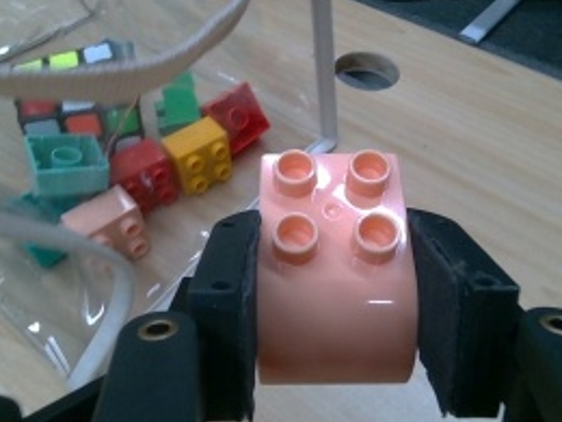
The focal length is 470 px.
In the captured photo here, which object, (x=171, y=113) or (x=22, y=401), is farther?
(x=171, y=113)

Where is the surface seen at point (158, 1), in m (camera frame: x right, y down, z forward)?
(-0.105, -0.181, 0.408)

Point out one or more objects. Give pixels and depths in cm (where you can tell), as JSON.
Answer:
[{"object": "salmon-pink brick", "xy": [333, 269]}, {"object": "puzzle cube", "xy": [83, 122], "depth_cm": 23.2}]

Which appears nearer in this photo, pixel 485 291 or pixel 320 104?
pixel 485 291

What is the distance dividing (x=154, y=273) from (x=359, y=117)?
0.563ft

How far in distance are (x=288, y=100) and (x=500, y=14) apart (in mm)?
1585

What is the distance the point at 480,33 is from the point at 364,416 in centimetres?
160.5

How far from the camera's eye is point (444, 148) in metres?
0.30

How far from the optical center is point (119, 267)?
231 millimetres

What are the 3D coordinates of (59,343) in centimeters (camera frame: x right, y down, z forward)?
(-10.2, 6.1, 21.7)

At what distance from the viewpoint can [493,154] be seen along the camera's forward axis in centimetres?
30.2

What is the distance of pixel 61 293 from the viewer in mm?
233

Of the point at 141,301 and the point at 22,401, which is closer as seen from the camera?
the point at 22,401

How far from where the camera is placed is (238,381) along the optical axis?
7.2cm

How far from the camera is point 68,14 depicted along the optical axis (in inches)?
15.39

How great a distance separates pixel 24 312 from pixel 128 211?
0.228 ft

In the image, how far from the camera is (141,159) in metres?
0.24

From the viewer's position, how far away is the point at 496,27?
1583 mm
